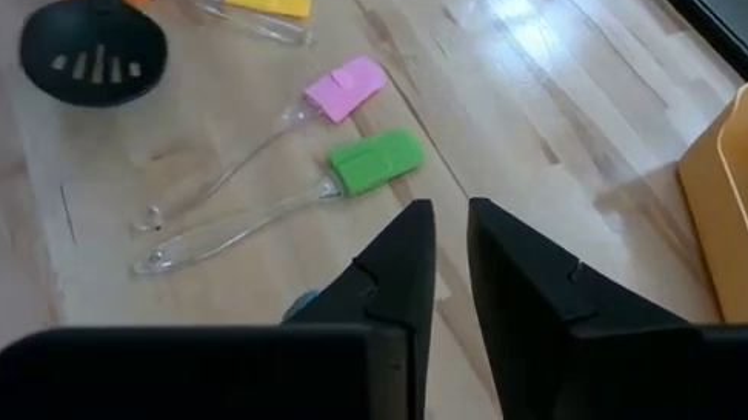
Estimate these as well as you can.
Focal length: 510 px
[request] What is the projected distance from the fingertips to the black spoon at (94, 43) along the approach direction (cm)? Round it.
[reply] 18
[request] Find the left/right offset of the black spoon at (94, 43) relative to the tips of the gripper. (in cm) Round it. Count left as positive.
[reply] 19
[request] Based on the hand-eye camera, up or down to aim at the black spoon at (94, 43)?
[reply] up
